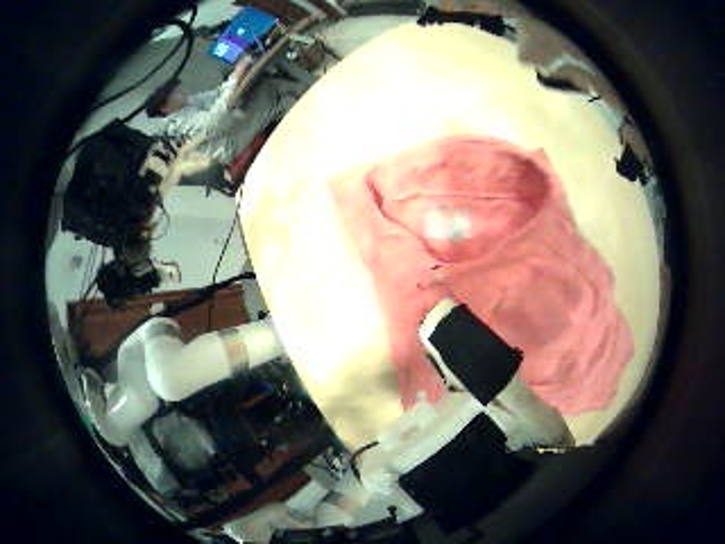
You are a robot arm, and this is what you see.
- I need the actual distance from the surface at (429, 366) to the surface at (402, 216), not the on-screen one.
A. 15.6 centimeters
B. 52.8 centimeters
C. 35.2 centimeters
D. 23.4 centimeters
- A. 15.6 centimeters
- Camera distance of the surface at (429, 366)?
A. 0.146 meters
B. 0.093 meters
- A. 0.146 meters
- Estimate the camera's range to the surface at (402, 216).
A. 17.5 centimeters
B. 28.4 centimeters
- A. 17.5 centimeters
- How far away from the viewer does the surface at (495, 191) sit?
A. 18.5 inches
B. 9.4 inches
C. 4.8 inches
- C. 4.8 inches
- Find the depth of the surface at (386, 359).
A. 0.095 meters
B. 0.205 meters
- B. 0.205 meters
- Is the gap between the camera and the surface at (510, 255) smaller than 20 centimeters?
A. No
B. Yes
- B. Yes
